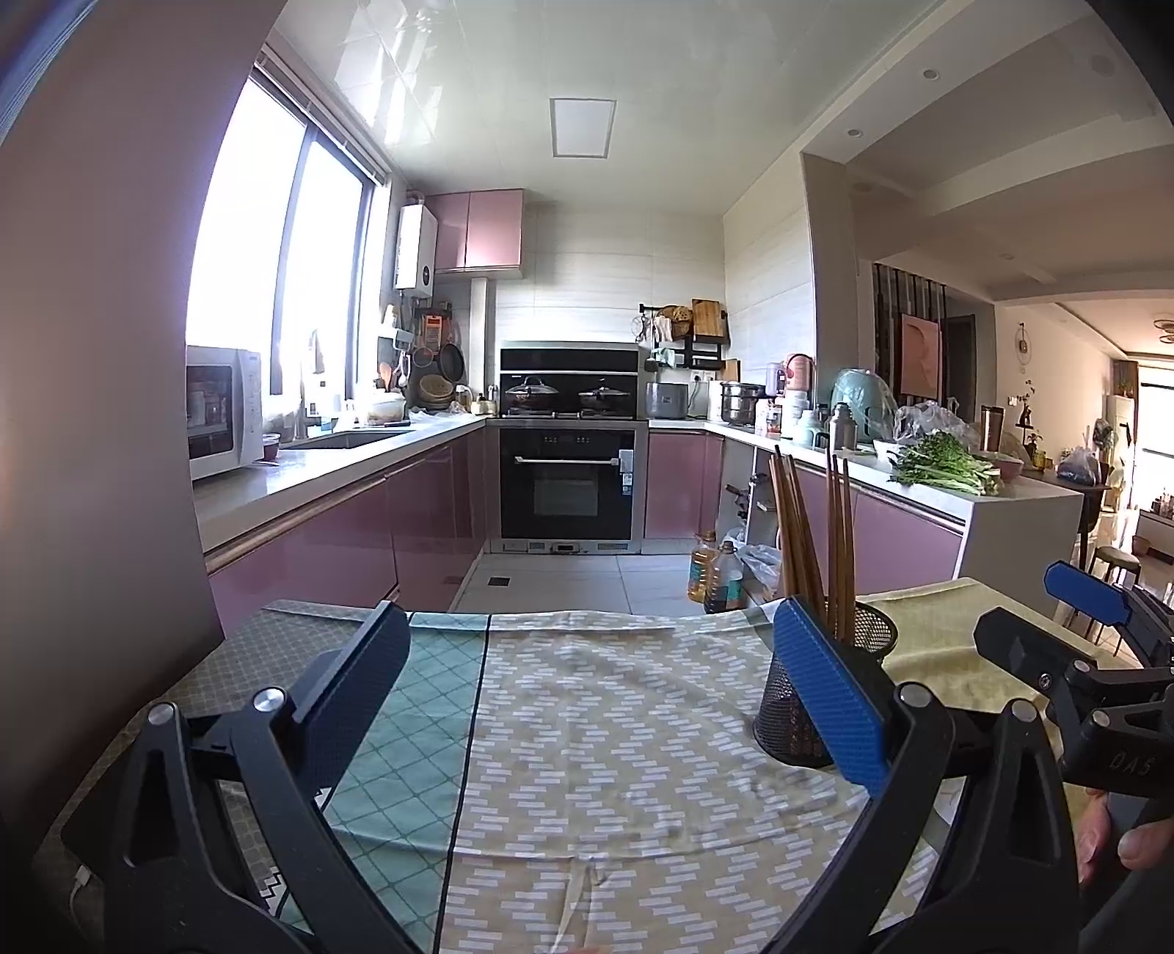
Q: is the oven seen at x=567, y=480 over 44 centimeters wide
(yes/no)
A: Yes
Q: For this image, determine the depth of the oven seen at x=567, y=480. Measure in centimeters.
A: About 251.8 centimeters
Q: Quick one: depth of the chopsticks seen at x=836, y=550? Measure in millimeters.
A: About 299 millimeters
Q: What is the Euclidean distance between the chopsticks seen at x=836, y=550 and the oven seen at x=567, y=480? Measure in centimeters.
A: About 224.1 centimeters
